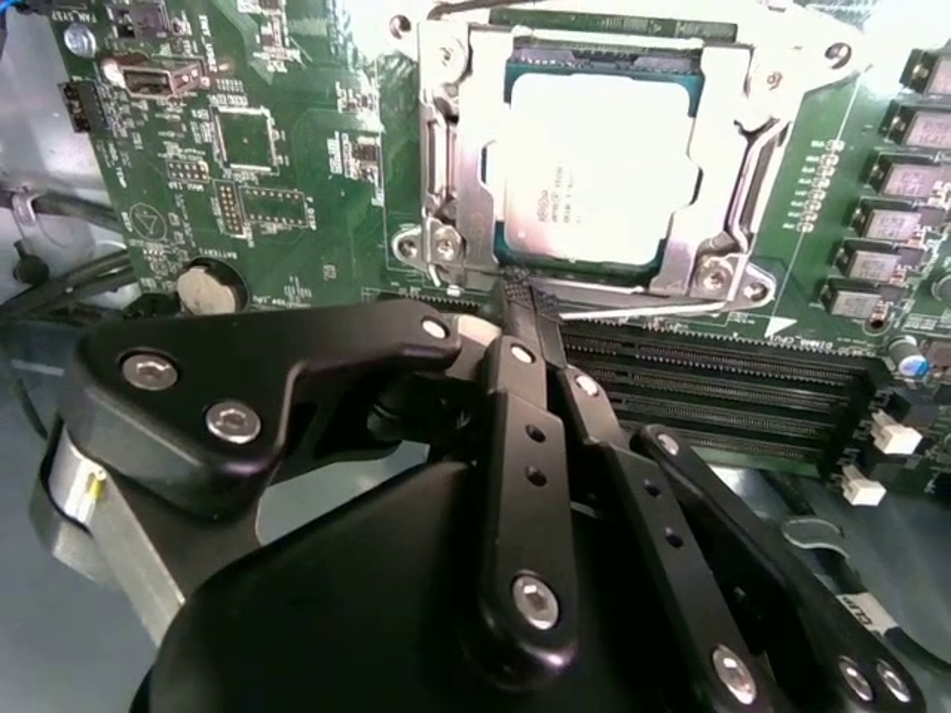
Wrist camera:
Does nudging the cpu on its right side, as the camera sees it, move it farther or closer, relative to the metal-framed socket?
closer
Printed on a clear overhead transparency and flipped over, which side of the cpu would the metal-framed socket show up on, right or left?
right
